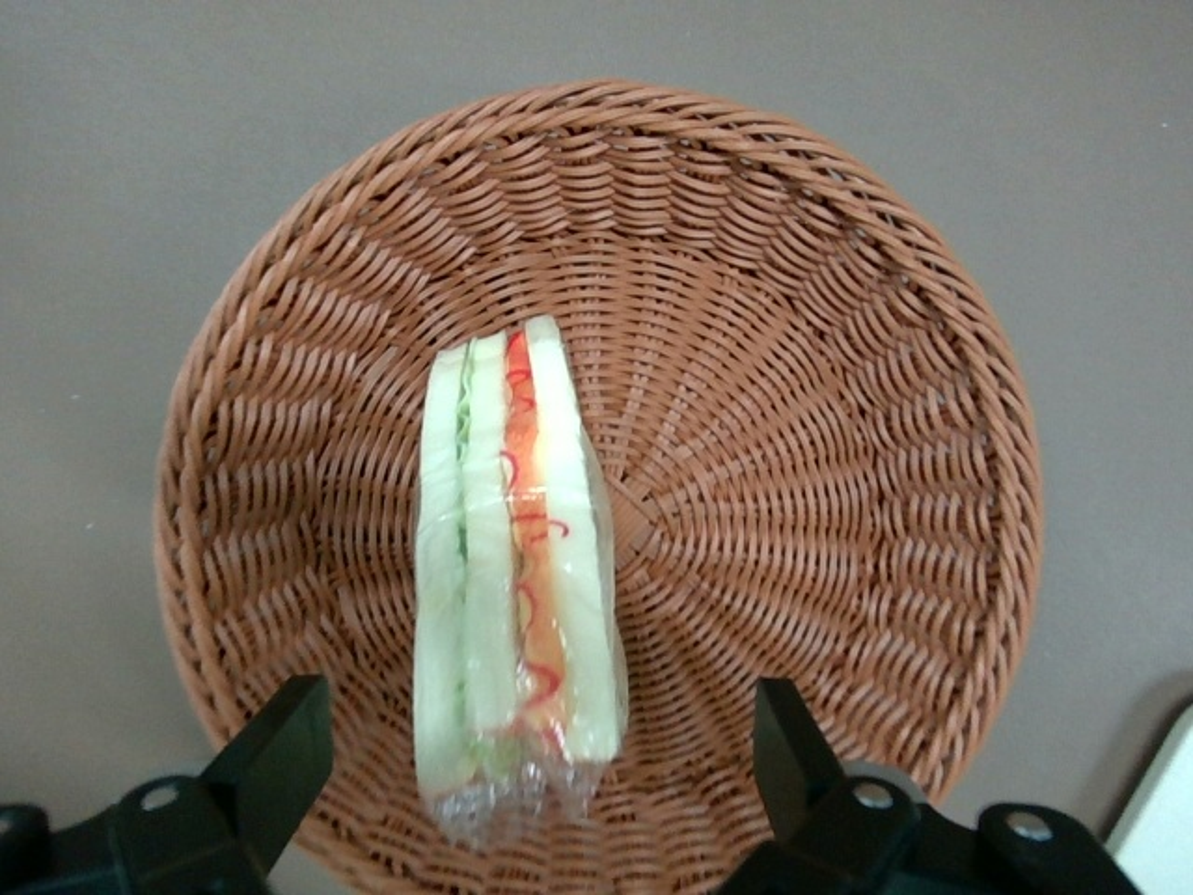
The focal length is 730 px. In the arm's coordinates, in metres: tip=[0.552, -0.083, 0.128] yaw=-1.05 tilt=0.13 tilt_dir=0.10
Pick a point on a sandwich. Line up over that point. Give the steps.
Sandwich: at (513, 578)
Spot straight below the gripper: (548, 674)
Offset right in the picture ~ -0.008 m
Offset up in the picture ~ 0.021 m
Picture right, in the arm's axes = (cos(yaw), sin(yaw)) = (cos(-1.05), sin(-1.05)) = (0.498, -0.867)
Picture up, in the arm's axes = (-sin(yaw), cos(yaw)) = (0.867, 0.498)
Move = offset right * picture right + offset up * picture up = -0.008 * (0.498, -0.867) + 0.021 * (0.867, 0.498) = (0.014, 0.017) m
Goal = tip + move = (0.552, -0.083) + (0.014, 0.017) = (0.566, -0.066) m
Distance to move = sqrt(0.014**2 + 0.017**2) = 0.022 m
Already lined up (within 0.02 m)? 0.022 >= 0.02, so no
